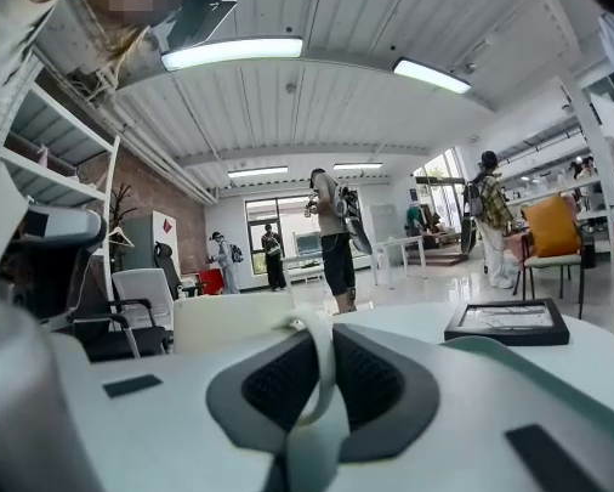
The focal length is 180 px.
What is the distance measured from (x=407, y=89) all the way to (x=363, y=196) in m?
3.150

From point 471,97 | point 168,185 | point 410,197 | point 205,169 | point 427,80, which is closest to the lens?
point 427,80

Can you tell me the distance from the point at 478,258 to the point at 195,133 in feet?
19.203

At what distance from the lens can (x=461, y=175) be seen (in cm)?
424.8

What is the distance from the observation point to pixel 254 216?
16.166 ft

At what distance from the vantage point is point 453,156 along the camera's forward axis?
4.286 m

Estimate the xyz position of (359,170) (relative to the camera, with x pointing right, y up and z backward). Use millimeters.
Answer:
(1425, 2060, -4636)

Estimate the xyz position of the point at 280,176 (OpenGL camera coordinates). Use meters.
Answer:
(-0.712, 1.825, -4.669)

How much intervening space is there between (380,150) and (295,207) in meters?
2.649

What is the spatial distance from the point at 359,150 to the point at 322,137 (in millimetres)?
908

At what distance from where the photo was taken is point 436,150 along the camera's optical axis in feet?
11.636

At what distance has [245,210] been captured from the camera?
4.907 m

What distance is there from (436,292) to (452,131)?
3.527 meters

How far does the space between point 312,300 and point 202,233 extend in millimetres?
3447

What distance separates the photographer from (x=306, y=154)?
337.4 cm

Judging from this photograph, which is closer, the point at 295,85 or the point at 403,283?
the point at 295,85

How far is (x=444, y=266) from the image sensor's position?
3233 mm

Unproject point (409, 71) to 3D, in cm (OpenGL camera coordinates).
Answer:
(105.8, 187.1, -129.1)

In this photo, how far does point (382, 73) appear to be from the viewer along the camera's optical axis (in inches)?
58.46

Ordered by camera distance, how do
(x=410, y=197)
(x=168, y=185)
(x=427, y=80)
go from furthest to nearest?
1. (x=410, y=197)
2. (x=168, y=185)
3. (x=427, y=80)

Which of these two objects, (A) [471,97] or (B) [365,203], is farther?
(B) [365,203]

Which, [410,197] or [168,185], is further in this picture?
[410,197]

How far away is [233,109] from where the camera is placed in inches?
85.12
